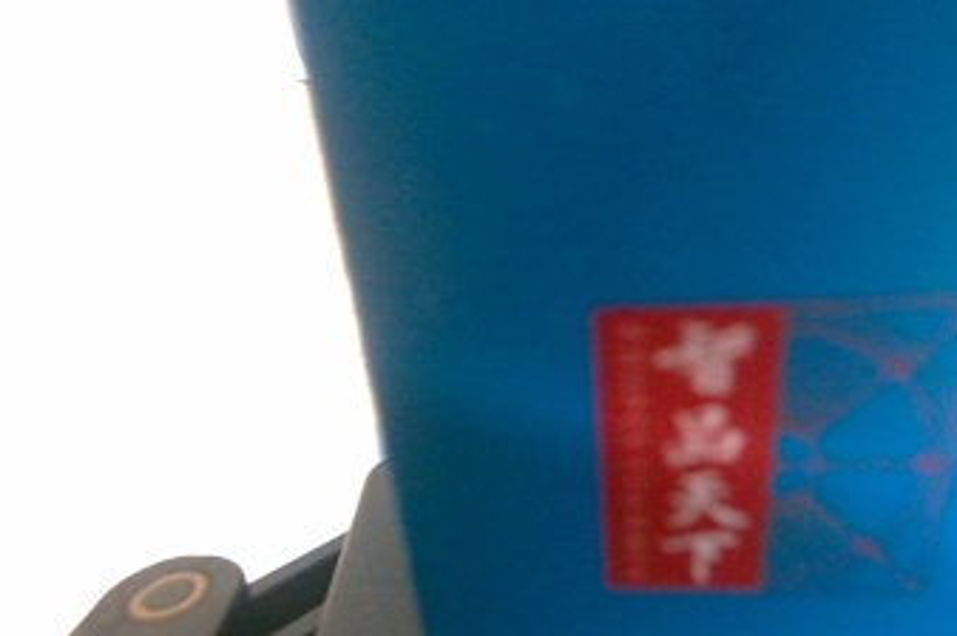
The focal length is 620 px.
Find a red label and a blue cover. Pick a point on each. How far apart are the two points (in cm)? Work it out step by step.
Red label: pixel (691, 362), depth ≈ 4.8 cm
Blue cover: pixel (611, 151), depth ≈ 4.2 cm
Difference across the image ≈ 1.6 cm
Depth difference = 4.8 - 4.2 = 0.6 cm
Total distance = √(difference across the image² + depth difference²) = √(1.6² + 0.6²) = 1.7 cm
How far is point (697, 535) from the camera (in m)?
0.054
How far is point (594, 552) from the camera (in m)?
0.055
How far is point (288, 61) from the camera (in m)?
0.250
